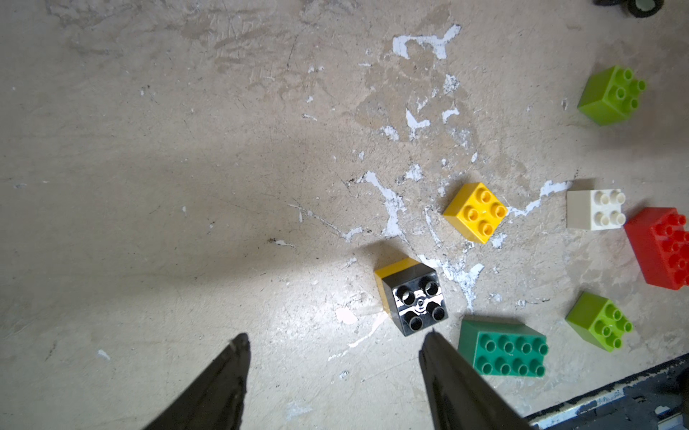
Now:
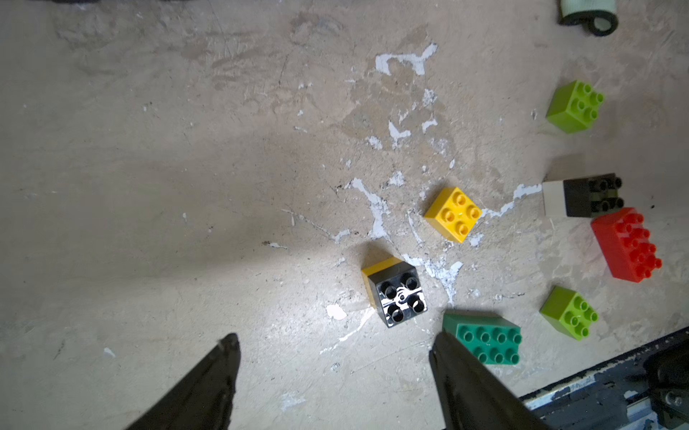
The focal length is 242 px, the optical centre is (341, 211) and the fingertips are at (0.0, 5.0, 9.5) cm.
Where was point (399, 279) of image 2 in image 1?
[418, 283]
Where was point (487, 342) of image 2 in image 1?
[511, 352]
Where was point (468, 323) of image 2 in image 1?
[489, 330]
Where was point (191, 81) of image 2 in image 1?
[192, 63]
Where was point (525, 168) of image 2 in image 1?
[553, 163]
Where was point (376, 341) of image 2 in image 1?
[389, 348]
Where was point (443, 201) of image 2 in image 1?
[465, 198]
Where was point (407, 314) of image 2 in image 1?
[426, 321]
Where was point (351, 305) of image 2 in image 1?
[362, 309]
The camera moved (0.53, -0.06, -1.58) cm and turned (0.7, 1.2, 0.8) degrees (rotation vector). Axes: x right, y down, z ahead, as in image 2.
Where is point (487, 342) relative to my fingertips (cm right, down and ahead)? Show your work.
Match in image 1: (511, 352)
Lens distortion: small
Corrected for the turn = (511, 352) rotated by (-0.7, -1.2, -0.8) degrees = (507, 352)
Shift in x = 507 − 487 = 20 px
Pixels from centre = 507 − 341 = 166 px
Depth = (focal length × move right − pixels from centre × move ahead) / shift = (242 × 0.53 − 166 × (-1.58)) / 20 = (128.26 − (-262.28)) / 20 = 390.54 / 20 = 19.5 cm
Right of the camera ≈ 11.8 cm
Down from the camera ≈ 9.9 cm
Offset = (right, down, depth) − fingertips = (11.8, 9.9, 19.5) − (0.0, 5.0, 9.5) = (11.8, 4.9, 10.0) cm
If I closed now, would that point be between the fingertips? no
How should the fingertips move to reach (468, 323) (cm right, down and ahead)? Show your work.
Match in image 1: (489, 330)
Lens distortion: small
Corrected for the turn = (489, 330) rotated by (-0.7, -1.2, -0.8) degrees = (485, 330)
Shift in x = 485 − 468 = 17 px
Pixels from centre = 485 − 341 = 144 px
Depth = (focal length × move right − pixels from centre × move ahead) / shift = (242 × 0.53 − 144 × (-1.58)) / 17 = (128.26 − (-227.52)) / 17 = 355.78 / 17 = 20.9 cm
Right of the camera ≈ 11.0 cm
Down from the camera ≈ 9.1 cm
Offset = (right, down, depth) − fingertips = (11.0, 9.1, 20.9) − (0.0, 5.0, 9.5) = (11.0, 4.1, 11.4) cm
If I closed now, would that point be between the fingertips? no
